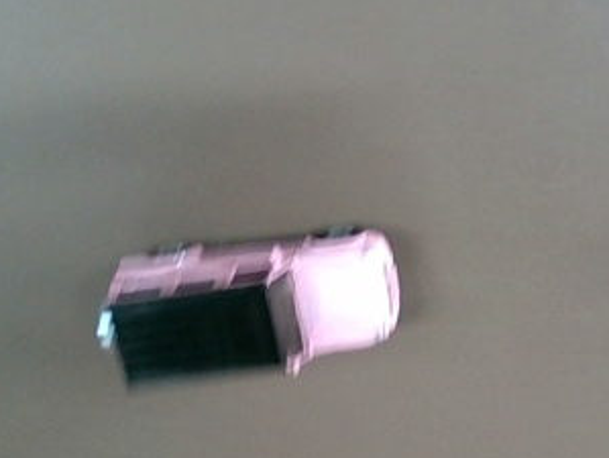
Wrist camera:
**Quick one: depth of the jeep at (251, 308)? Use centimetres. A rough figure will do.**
34 centimetres from the camera.

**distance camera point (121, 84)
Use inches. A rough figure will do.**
15 inches, roughly.

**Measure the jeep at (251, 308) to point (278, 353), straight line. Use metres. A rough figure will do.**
Somewhere around 0.02 metres.

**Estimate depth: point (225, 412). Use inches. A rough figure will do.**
It's about 16 inches away.

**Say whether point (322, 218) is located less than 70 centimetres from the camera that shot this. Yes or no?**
yes

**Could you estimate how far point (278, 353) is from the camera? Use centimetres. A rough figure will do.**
Point (278, 353) sits about 35 centimetres away.

